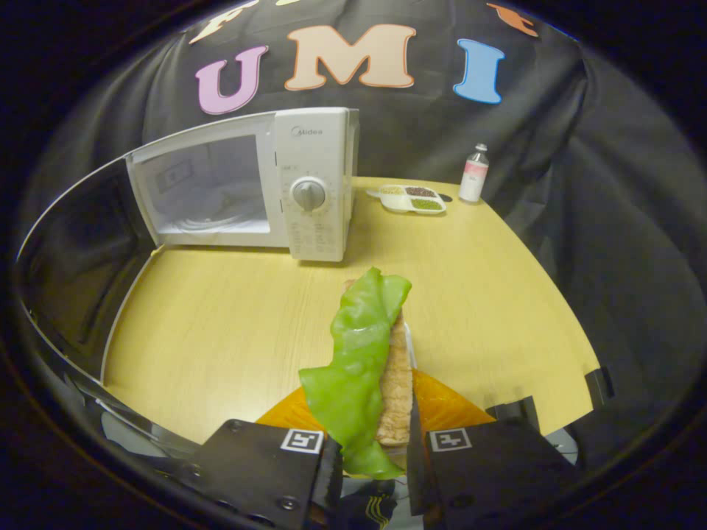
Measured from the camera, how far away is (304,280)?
0.35 metres

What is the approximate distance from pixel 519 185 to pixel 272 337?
95.8cm

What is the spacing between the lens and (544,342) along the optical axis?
25.7cm

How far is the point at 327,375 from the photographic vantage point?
84mm

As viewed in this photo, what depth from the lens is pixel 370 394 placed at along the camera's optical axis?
80mm

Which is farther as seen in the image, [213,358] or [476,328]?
[476,328]

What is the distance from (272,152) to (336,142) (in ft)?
0.28

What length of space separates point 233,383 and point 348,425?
8.55 inches

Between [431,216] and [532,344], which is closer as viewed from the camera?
[532,344]

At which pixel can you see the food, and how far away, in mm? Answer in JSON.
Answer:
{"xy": [371, 361], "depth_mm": 89}

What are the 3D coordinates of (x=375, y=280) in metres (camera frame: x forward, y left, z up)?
(0.114, -0.011, -0.009)

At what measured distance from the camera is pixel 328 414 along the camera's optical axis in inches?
2.82

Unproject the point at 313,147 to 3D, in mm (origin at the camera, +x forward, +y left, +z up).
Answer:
(237, 48, 152)

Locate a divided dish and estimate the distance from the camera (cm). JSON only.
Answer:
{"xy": [412, 199], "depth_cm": 58.5}

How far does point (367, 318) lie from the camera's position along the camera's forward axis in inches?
3.98

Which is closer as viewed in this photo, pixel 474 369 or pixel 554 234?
pixel 474 369

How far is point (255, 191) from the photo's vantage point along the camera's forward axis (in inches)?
16.37

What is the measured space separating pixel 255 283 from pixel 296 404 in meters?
0.28

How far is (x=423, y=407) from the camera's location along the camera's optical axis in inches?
3.25
